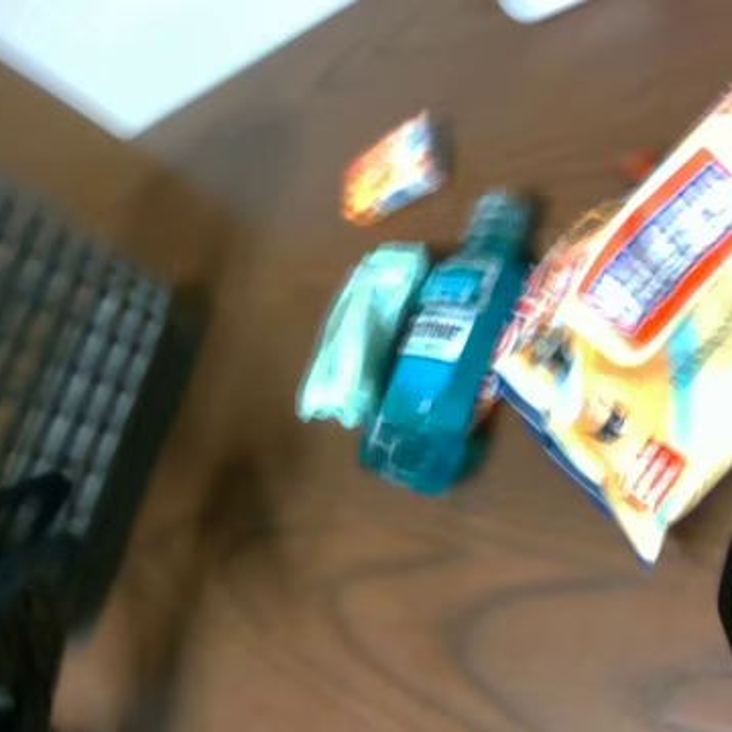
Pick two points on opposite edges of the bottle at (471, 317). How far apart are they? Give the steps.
Physical span ≈ 17.4 cm
Opposite edges: (404, 484), (519, 199)
Span in the image = √((519 - 404)² + (484 - 199)²) = 307 px
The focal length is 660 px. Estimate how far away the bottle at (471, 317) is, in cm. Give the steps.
Distance = focal length × physical span / span in the image = 660 × 17.4 / 307 = 37.4 cm
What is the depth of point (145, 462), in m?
0.59
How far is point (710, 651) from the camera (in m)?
0.26
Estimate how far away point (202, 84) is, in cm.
88.7
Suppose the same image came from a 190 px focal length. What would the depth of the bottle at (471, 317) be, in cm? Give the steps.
Distance = focal length × physical span / span in the image = 190 × 17.4 / 307 = 10.8 cm
